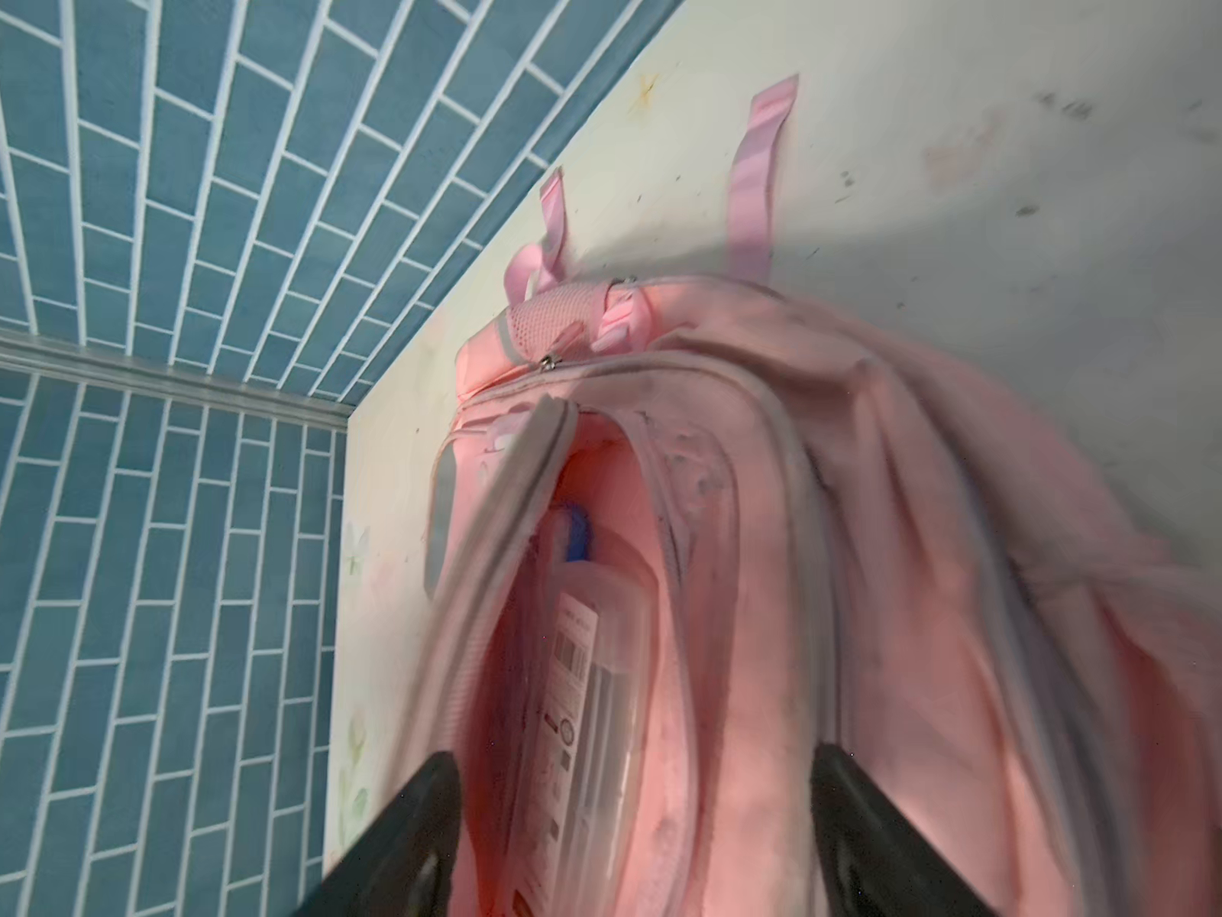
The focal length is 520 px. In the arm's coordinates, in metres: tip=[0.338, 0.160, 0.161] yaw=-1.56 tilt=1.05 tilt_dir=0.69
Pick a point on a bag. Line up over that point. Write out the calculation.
Bag: pixel (770, 542)
Spot straight below the gripper: (764, 740)
Offset right in the image ≈ 0.003 m
Offset up in the image ≈ 0.045 m
Image right, in the arm's axes = (cos(yaw), sin(yaw)) = (cos(-1.56), sin(-1.56)) = (0.011, -1.000)
Image up, in the arm's axes = (-sin(yaw), cos(yaw)) = (1.000, 0.011)
Move = offset right × image right + offset up × image up = 0.003 × (0.011, -1.000) + 0.045 × (1.000, 0.011) = (0.045, -0.003) m
Goal = tip + move = (0.338, 0.160) + (0.045, -0.003) = (0.383, 0.157) m
Distance to move = √(0.045² + (-0.003)²) = 0.045 m
Lined up to begin with (within 0.02 m)? 0.045 ≥ 0.02, so no
